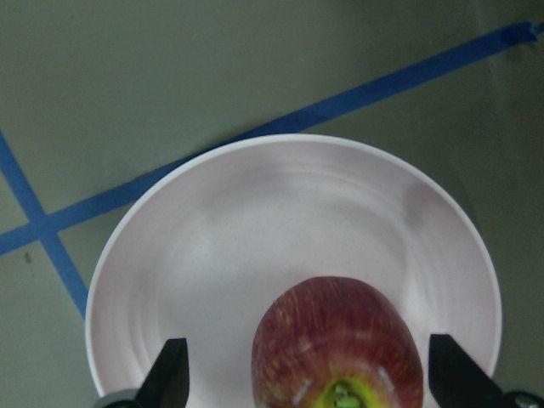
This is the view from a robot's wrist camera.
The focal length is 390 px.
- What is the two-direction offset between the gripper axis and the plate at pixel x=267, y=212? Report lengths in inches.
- The in-plane displacement from the gripper axis to the plate at pixel x=267, y=212 amounts to 0.6 in left and 2.0 in up.
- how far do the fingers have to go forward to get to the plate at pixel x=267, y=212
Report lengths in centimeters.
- Along the gripper's pointing direction, the plate at pixel x=267, y=212 lies ahead of the fingertips by 4.1 cm.
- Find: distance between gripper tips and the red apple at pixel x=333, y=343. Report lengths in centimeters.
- Measured at the fingertips, my distance to the red apple at pixel x=333, y=343 is 2.0 cm.
